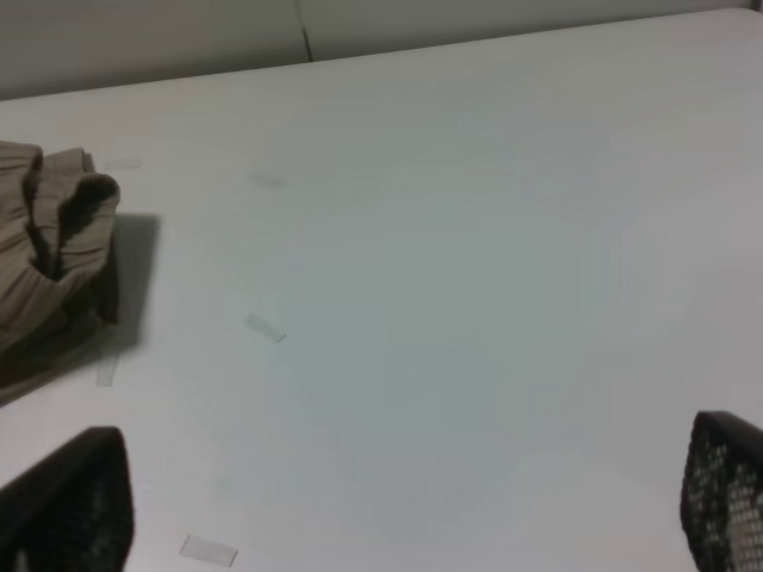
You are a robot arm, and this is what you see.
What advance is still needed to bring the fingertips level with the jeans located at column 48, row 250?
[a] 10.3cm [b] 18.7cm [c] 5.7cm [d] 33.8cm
d
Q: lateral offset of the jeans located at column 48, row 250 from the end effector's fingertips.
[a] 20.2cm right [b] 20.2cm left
b
